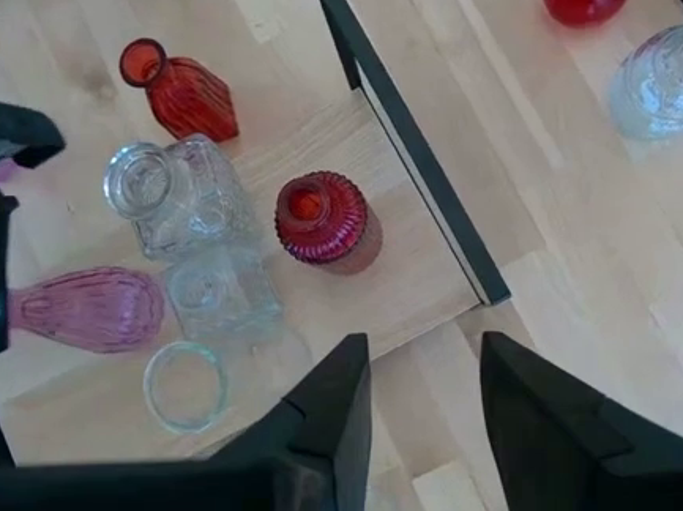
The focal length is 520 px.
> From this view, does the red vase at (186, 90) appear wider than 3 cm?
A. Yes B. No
A
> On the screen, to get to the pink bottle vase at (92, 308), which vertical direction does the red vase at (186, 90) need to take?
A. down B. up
A
